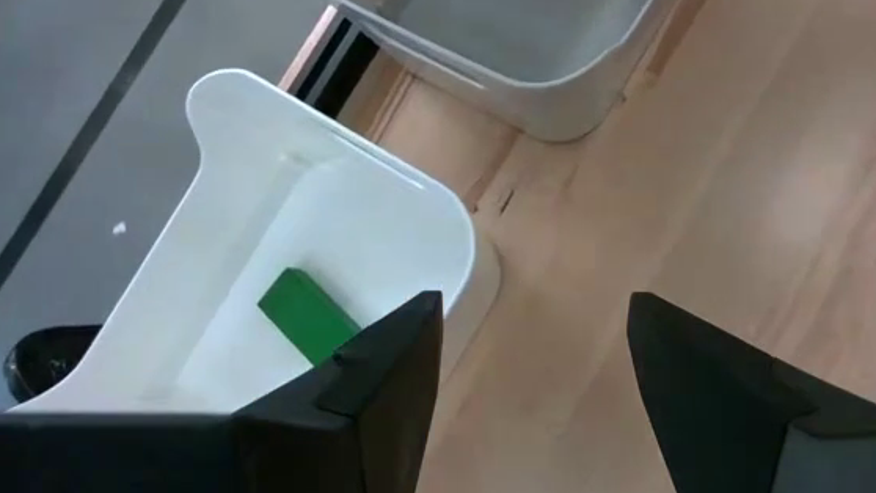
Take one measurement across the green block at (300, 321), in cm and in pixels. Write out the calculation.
Actual size ~ 2.7 cm
Edge pixels: (286, 336), (327, 295)
Size in the image = sqrt((327 - 286)**2 + (336 - 295)**2) = 58 px
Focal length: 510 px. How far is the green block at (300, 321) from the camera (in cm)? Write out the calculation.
Distance from the camera = focal length * actual size / size in the image = 510 * 2.7 / 58 = 23.7 cm
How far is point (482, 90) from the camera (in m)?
0.203
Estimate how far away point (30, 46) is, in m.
1.512
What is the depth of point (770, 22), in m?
0.226
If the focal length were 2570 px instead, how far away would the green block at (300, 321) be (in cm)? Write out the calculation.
Distance from the camera = focal length * actual size / size in the image = 2570 * 2.7 / 58 = 119.6 cm
